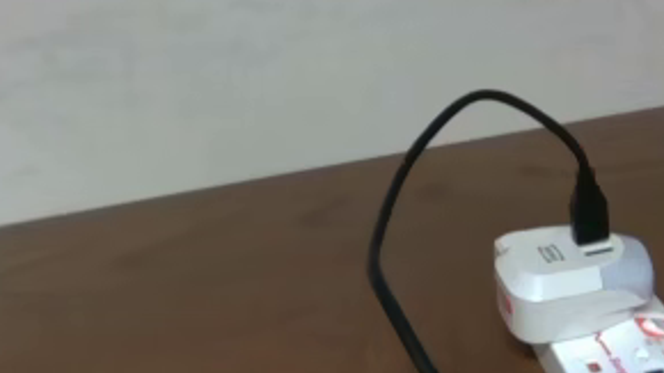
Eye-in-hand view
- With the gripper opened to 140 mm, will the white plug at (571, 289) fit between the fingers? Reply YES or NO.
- YES
